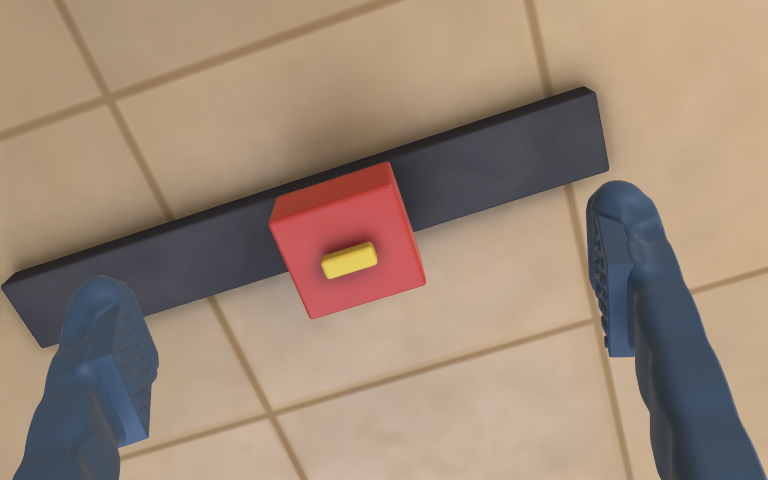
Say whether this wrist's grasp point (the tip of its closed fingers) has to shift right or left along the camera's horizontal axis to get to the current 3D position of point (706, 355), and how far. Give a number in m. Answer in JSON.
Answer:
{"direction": "right", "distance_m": 0.060}

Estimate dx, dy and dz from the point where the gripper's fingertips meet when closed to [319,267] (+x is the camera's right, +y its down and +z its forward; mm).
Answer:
(-24, 2, 113)

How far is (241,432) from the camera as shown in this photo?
0.417 meters

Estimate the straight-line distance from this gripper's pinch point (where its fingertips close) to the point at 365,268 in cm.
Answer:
11.4

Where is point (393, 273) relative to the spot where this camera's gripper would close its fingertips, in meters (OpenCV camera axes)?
(0.010, 0.005, 0.116)

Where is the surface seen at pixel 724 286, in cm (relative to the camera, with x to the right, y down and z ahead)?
(21.2, 2.9, 38.5)

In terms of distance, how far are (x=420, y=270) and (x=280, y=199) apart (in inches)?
3.04

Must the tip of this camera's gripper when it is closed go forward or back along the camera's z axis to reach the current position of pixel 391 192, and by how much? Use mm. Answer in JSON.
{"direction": "forward", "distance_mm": 99}

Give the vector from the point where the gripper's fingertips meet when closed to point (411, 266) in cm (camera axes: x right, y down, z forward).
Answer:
(1.9, 0.2, 11.5)

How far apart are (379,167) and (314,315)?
0.257 ft

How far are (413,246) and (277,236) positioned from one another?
0.206 ft

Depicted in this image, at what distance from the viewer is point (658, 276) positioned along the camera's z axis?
130mm

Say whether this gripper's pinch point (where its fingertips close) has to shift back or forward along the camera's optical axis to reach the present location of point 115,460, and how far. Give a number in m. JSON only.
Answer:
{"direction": "back", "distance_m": 0.044}

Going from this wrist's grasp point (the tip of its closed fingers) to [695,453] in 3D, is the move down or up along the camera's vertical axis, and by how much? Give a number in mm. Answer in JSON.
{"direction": "down", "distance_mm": 20}

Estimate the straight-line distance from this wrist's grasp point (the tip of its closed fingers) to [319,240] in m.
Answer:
0.110

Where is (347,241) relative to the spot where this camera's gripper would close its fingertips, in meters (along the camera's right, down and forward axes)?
(-0.011, -0.010, 0.108)

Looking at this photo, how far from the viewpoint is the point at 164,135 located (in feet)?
1.088

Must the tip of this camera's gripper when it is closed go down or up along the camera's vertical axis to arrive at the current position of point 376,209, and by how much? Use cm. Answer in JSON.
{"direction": "up", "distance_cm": 2.4}

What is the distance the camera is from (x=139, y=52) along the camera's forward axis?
314 millimetres

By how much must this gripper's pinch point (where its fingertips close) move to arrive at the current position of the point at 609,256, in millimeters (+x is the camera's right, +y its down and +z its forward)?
(56, -7, -39)
